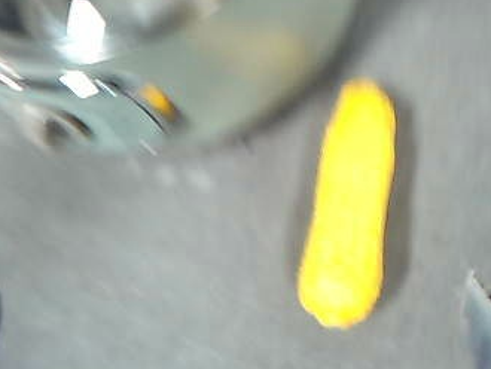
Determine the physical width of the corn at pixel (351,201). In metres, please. 0.041 metres
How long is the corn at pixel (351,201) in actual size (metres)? 0.143 metres
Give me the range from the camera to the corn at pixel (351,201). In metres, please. 0.355 metres
